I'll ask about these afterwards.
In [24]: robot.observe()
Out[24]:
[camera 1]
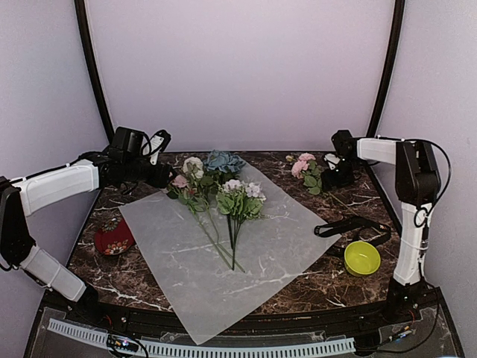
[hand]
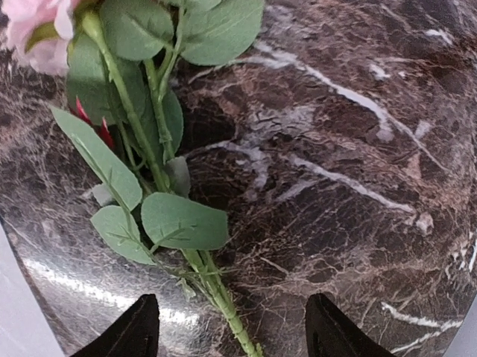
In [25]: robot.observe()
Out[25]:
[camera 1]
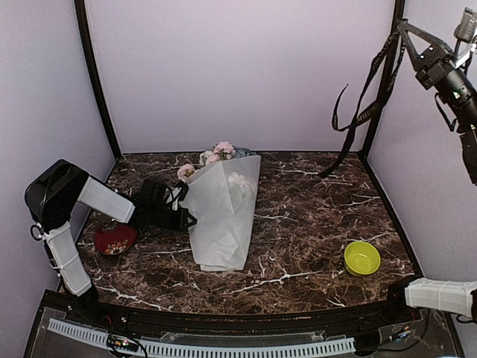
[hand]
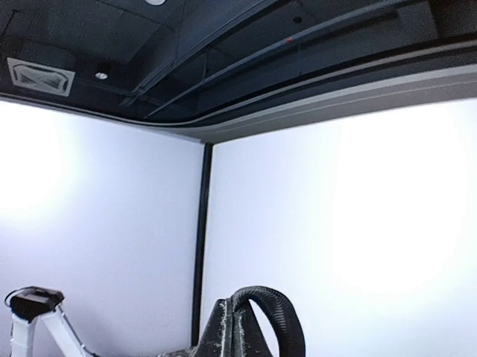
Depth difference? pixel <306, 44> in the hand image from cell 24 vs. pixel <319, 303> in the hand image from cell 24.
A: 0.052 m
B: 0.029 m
B
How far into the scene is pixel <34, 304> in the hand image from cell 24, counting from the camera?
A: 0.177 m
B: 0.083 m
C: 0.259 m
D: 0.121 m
D
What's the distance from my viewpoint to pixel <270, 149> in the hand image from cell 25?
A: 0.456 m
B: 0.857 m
B
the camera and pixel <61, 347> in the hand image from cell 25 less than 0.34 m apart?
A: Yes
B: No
B
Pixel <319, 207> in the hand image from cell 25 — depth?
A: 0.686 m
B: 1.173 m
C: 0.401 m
A
